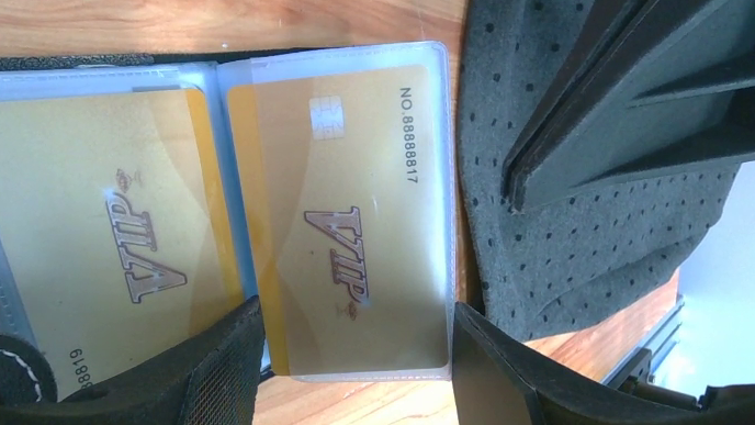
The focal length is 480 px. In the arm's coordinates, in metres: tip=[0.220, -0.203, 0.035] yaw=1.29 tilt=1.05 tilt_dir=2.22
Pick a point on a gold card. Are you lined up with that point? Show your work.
Gold card: pixel (97, 165)
Where the gripper would land if lowered straight down: (360, 306)
Error right in the picture ≈ -0.069 m
Error up in the picture ≈ 0.040 m
Picture right, in the arm's axes = (cos(yaw), sin(yaw)) = (cos(1.29), sin(1.29)) = (0.277, 0.961)
Picture up, in the arm's axes = (-sin(yaw), cos(yaw)) = (-0.961, 0.277)
Move = error right · picture right + error up · picture up = -0.069 · (0.277, 0.961) + 0.040 · (-0.961, 0.277) = (-0.058, -0.055) m
Goal = tip + move = (0.220, -0.203) + (-0.058, -0.055) = (0.162, -0.258) m
Length of the move = √((-0.058)² + (-0.055)²) = 0.080 m
Lined up (within 0.02 m)? 0.080 ≥ 0.02, so no
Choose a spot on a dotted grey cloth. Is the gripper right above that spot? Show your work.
Dotted grey cloth: pixel (575, 256)
Where the gripper would land if lowered straight down: (360, 306)
Error right in the picture ≈ 0.202 m
Error up in the picture ≈ 0.000 m
Picture right, in the arm's axes = (cos(yaw), sin(yaw)) = (cos(1.29), sin(1.29)) = (0.277, 0.961)
Picture up, in the arm's axes = (-sin(yaw), cos(yaw)) = (-0.961, 0.277)
Move = error right · picture right + error up · picture up = 0.202 · (0.277, 0.961) + 0.000 · (-0.961, 0.277) = (0.056, 0.194) m
Goal = tip + move = (0.220, -0.203) + (0.056, 0.194) = (0.276, -0.009) m
Length of the move = √(0.056² + 0.194²) = 0.202 m
Lined up (within 0.02 m)? 0.202 ≥ 0.02, so no
